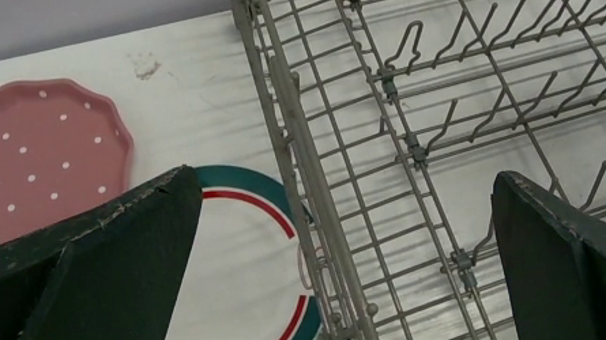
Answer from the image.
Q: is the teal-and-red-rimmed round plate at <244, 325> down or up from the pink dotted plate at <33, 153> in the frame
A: down
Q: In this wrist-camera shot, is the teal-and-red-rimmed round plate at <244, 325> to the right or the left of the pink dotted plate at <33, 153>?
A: right
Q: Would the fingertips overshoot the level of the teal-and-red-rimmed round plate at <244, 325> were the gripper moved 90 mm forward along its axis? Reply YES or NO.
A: YES
